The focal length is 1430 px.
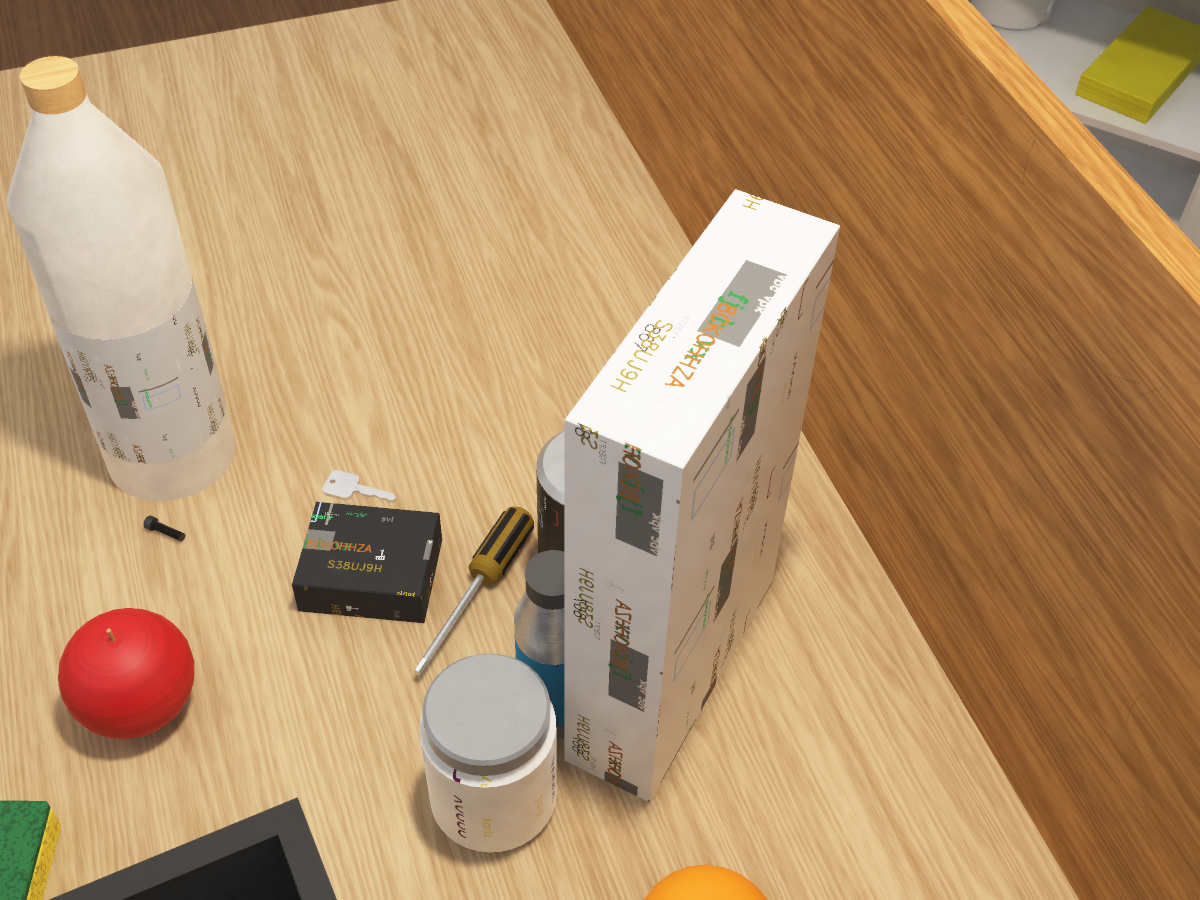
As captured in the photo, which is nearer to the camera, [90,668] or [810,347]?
[810,347]

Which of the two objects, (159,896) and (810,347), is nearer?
(159,896)

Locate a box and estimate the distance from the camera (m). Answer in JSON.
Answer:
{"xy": [685, 485], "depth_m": 0.615}

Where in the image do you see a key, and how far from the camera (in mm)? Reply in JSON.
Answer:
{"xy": [351, 486], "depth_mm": 976}

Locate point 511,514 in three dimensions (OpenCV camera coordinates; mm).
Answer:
(-58, 42, 939)

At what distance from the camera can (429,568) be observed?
90.9cm

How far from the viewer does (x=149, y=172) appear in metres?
0.813

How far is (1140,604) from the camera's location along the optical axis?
0.669 meters

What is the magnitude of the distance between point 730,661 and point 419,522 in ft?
0.713

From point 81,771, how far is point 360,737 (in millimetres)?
162

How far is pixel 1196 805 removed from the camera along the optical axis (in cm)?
66.6

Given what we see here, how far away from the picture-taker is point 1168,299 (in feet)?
1.950

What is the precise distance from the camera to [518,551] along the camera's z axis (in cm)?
93.4

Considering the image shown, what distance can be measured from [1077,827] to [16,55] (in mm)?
2169

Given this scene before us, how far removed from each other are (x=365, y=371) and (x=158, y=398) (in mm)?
187

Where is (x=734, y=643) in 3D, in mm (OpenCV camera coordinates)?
(83, 120, 888)

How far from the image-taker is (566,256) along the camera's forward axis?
44.69 inches

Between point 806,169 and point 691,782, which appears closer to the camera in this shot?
point 691,782

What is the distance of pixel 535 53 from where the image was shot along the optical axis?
1.313 metres
